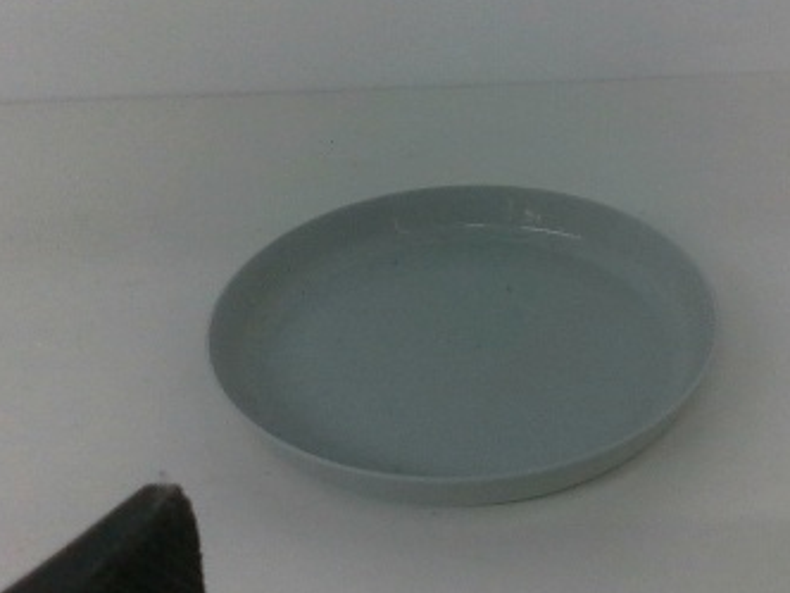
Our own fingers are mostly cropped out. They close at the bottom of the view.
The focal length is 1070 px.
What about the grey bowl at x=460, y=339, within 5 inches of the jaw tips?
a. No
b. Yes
a
